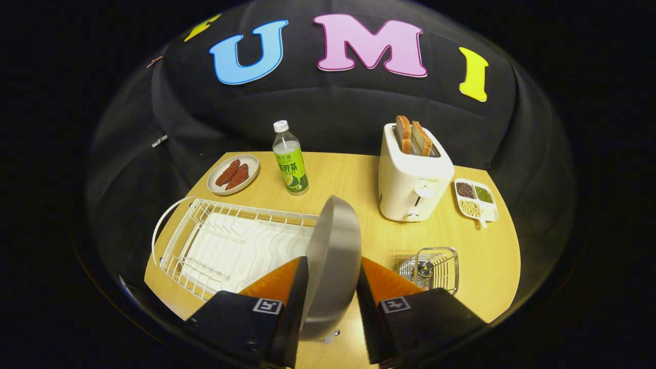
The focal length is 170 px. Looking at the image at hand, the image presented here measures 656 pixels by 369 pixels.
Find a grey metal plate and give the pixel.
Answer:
(335, 246)

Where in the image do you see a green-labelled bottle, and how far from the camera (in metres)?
[290,159], 0.336 metres

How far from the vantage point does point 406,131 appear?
0.264m

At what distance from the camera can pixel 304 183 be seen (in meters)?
0.406

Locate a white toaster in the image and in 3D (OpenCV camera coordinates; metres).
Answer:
(412, 177), at (0.128, -0.026, 0.245)

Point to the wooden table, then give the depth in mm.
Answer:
(359, 174), 479 mm

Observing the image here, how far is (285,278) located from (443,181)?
0.897ft

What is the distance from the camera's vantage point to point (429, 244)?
29.5 cm

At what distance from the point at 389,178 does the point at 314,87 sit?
39.6 centimetres

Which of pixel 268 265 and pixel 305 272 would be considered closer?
pixel 305 272

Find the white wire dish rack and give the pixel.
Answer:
[225, 246]

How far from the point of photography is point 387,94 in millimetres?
418

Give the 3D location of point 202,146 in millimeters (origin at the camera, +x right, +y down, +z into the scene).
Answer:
(-660, -259, 632)

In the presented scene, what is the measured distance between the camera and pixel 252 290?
0.248 ft

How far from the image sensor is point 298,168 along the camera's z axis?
14.26 inches

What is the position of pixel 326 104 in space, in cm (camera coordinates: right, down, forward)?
(-1.9, -31.6, 47.0)

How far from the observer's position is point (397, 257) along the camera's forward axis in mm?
286

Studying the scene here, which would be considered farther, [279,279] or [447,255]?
[447,255]

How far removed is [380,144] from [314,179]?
0.944 feet

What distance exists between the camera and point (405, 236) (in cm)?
31.8

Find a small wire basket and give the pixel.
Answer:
(433,266)

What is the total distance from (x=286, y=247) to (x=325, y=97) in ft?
1.613

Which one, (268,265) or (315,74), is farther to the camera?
(315,74)
